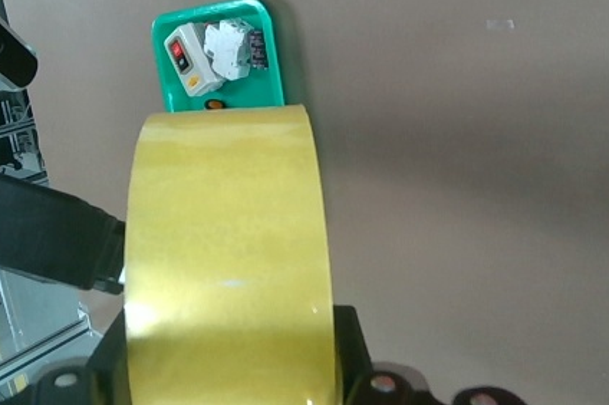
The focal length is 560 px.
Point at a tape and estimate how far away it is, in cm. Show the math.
Pixel: (230, 333)
Endpoints: (125, 295), (329, 281)
Size in pixels = sqrt((329 - 125)^2 + (295 - 281)^2) = 204 px
Physical size: about 4.9 cm
Depth = focal length * physical size / size in pixels = 560 * 4.9 / 204 = 13.5 cm
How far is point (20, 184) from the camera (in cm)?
18.4
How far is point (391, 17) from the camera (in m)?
0.647
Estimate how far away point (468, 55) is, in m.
0.599
